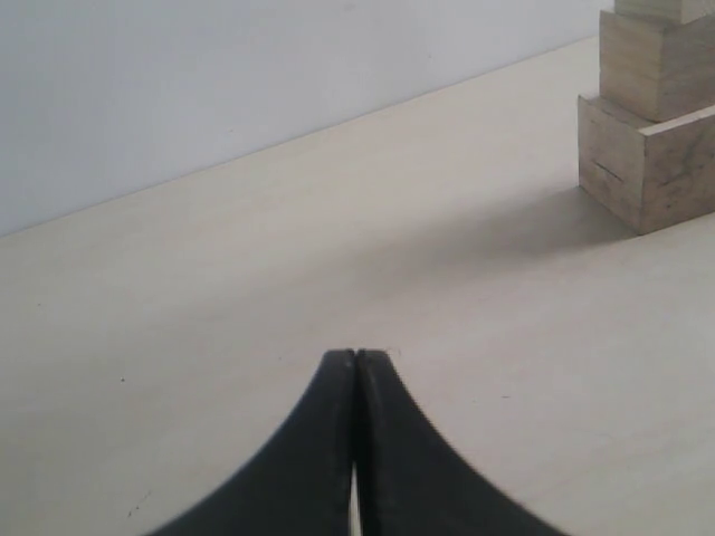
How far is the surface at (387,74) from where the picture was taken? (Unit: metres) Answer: The camera is 0.650 m from the surface at (387,74).
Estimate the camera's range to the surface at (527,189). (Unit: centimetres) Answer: Its depth is about 46.1 cm.
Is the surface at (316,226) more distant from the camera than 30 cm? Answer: Yes
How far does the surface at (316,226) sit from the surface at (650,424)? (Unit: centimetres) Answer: Looks like 30.7 cm.
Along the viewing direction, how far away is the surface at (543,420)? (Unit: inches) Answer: I'd estimate 11.5 in.
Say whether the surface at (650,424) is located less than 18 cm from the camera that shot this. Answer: No
